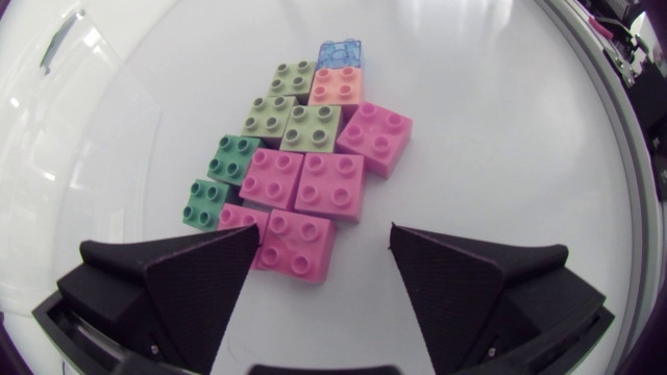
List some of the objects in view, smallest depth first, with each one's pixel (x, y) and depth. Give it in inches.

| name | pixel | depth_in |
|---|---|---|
| pink toy brick | [297, 246] | 4.2 |
| pink toy brick | [330, 185] | 4.5 |
| pink toy brick | [230, 217] | 4.7 |
| pink toy brick | [376, 133] | 4.8 |
| pink toy brick | [271, 179] | 4.9 |
| light green toy brick | [202, 209] | 5.0 |
| light green toy brick | [315, 128] | 5.2 |
| light green toy brick | [229, 164] | 5.2 |
| pink toy brick | [335, 86] | 5.6 |
| light green toy brick | [268, 117] | 5.7 |
| light green toy brick | [295, 79] | 5.8 |
| transparent blue toy brick | [346, 53] | 6.0 |

